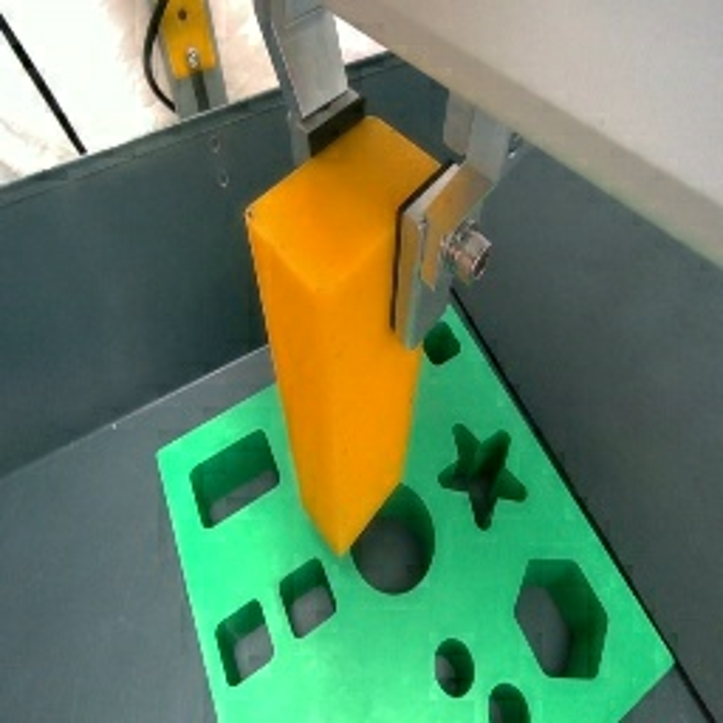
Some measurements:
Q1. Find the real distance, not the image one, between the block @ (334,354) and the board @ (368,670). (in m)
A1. 0.166 metres.

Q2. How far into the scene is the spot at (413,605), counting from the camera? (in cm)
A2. 25.3 centimetres.

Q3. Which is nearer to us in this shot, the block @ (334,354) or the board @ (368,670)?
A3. The block.

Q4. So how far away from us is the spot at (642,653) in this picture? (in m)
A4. 0.243 metres.

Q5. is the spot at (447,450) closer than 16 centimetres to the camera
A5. No.

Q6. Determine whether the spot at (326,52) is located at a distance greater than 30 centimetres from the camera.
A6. No.

